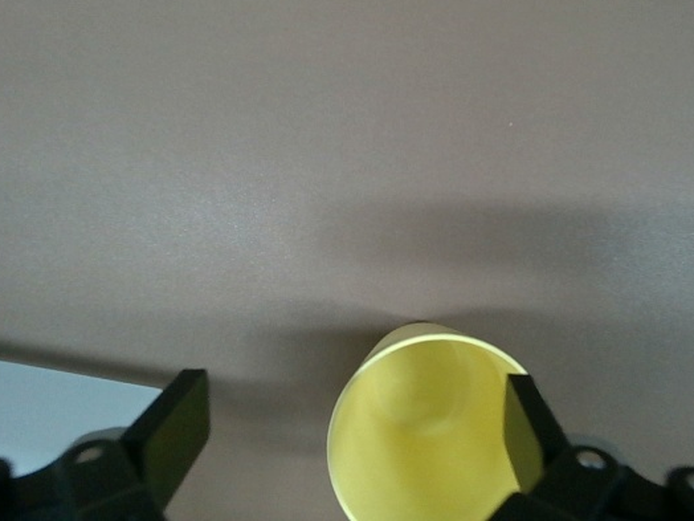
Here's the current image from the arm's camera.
**Question:** Relative to my fingertips, how far to the side is the cup located at (412, 442)?
**Answer:** 21 millimeters to the right

**Question:** In the wrist-mounted camera's frame, is an up or a down shift needed to point at the cup located at (412, 442)?
**Answer:** down

**Question:** Still short of the cup located at (412, 442) after the jaws advance 100 millimeters straight ahead?
**Answer:** no

